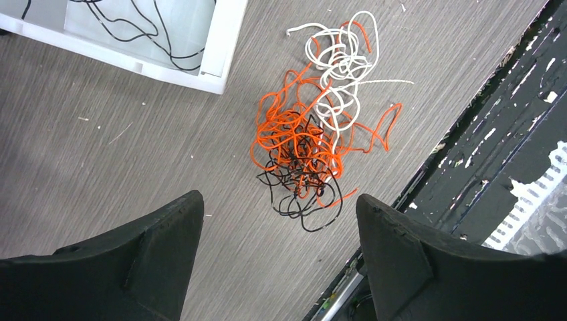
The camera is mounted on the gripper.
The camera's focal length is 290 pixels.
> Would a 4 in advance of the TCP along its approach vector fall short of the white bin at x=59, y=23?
yes
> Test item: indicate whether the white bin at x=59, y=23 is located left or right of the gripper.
left
